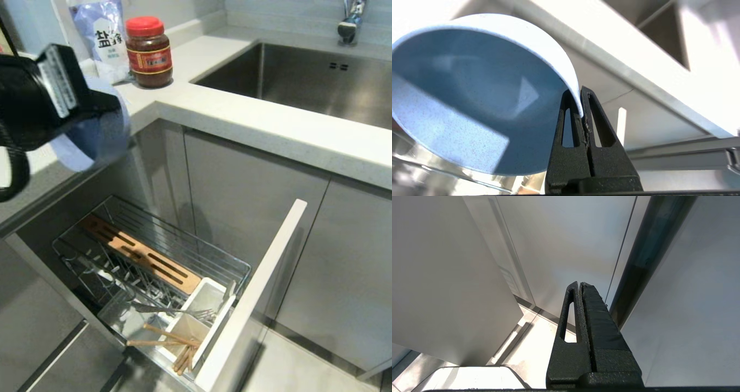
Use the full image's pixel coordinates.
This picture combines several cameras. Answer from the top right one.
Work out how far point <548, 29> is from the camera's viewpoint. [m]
about 0.330 metres
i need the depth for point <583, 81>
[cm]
about 45.0 centimetres
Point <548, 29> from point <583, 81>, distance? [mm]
about 166 millimetres
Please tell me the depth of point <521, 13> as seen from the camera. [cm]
about 31.7 centimetres
